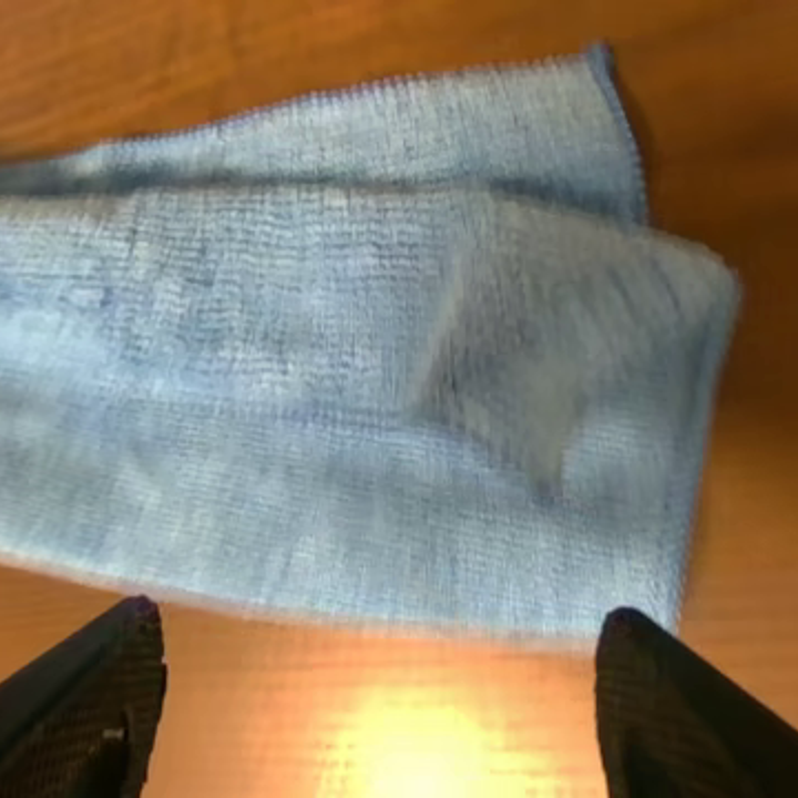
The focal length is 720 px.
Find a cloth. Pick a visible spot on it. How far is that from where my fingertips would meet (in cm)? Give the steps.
Where the fingertips would meet: pixel (375, 660), depth ≈ 9.5 cm
Cloth: pixel (273, 362), depth ≈ 19.6 cm
Ahead = object depth - fingertip depth = 19.6 - 9.5 = 10.1 cm
Right of the fingertips ≈ -2.8 cm
Down from the fingertips ≈ -4.4 cm
Distance = √(ahead² + right² + down²) = √(10.1² + (-2.8)² + (-4.4)²) = 11.4 cm
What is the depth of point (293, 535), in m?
0.19
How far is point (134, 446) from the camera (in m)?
0.21
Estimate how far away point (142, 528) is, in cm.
20.8
